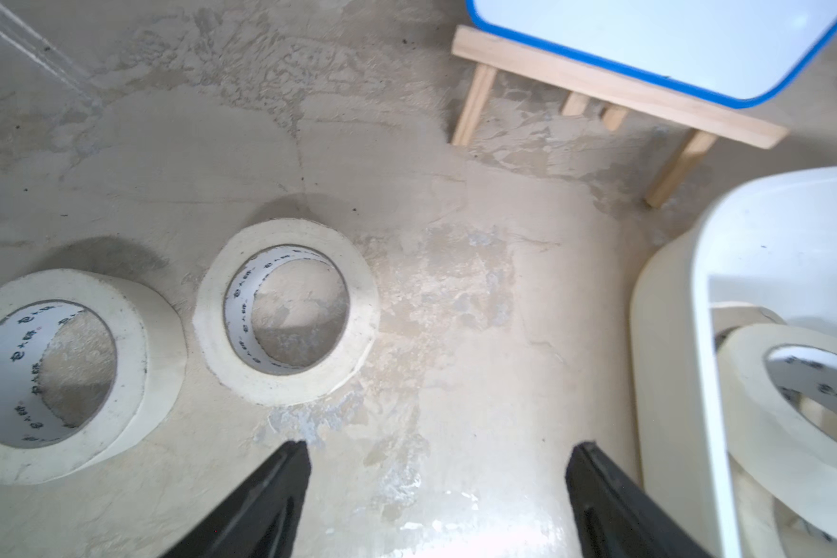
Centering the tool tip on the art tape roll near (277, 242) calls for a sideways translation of 11 cm to the left.
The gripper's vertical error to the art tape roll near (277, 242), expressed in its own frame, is 1 cm up.
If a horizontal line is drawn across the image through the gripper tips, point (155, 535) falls below it.
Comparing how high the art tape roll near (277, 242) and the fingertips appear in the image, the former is higher.
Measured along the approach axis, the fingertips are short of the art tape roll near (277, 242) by 14 cm.
